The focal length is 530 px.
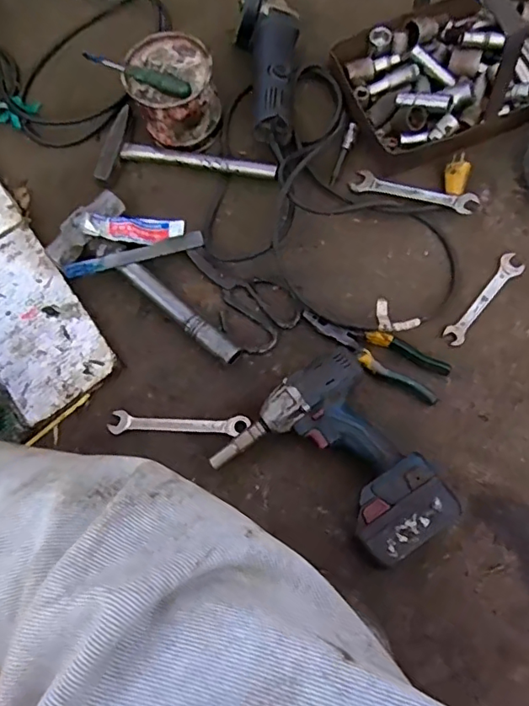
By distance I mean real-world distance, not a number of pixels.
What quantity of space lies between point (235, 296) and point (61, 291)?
22.8cm

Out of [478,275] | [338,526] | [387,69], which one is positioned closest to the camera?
[338,526]

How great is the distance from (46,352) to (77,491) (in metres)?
0.549

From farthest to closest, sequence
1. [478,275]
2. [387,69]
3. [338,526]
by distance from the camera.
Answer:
[387,69] > [478,275] > [338,526]

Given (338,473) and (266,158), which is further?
(266,158)

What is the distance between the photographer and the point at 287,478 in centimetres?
64.0

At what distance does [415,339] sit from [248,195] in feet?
0.976

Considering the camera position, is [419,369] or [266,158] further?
[266,158]

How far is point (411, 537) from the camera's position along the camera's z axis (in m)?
0.533

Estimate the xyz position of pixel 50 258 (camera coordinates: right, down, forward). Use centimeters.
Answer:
(-27.8, -12.2, 71.6)

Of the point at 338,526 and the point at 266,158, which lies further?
the point at 266,158

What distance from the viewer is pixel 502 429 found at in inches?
24.72

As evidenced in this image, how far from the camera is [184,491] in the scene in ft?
0.639

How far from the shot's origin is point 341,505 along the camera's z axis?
2.037 feet

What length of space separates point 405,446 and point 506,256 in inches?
10.95

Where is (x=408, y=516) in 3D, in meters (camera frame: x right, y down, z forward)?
(0.150, 0.170, 0.538)

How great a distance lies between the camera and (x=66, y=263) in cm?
70.5

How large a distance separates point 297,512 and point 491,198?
47.9 centimetres

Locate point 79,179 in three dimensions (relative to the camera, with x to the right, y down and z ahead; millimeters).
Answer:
(-252, -236, 757)

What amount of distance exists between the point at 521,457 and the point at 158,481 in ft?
1.796

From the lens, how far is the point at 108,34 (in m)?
0.770

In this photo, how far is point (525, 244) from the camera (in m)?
0.685

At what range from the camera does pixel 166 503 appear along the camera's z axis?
0.188m
